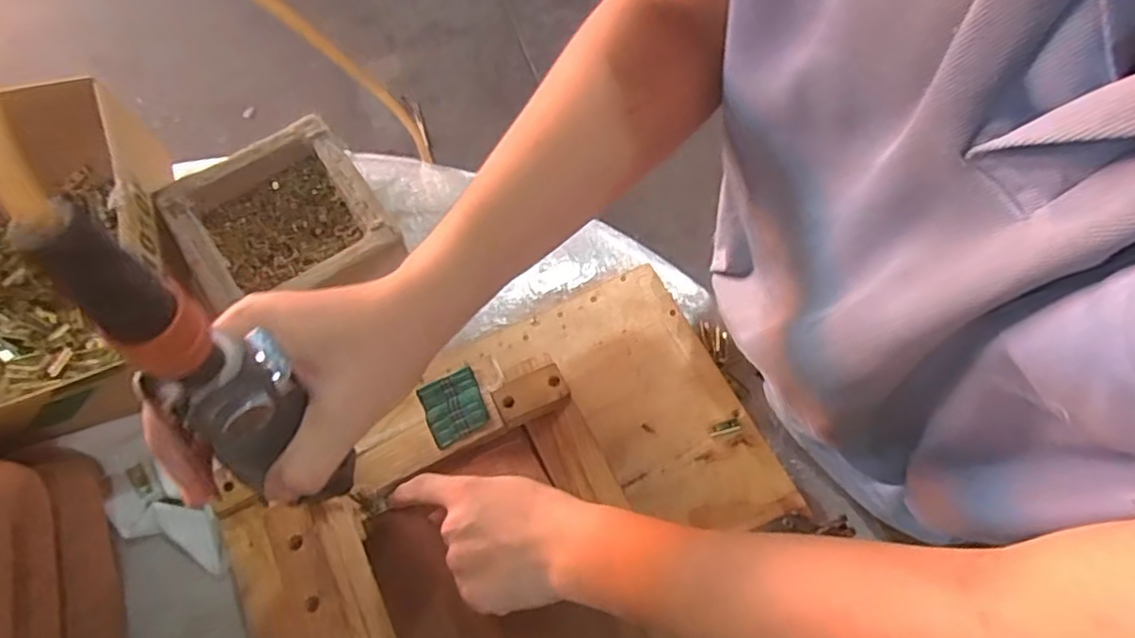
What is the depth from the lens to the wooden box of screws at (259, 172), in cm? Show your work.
Edge pixels: (190, 273), (368, 185)
Real size across the line of sight: about 18.1 cm
Size in pixels = sqrt((368 - 190)^2 + (273 - 185)^2) = 199 px
Focal length: about 660 px
Depth = focal length * real size / size in pixels = 660 * 18.1 / 199 = 60.0 cm
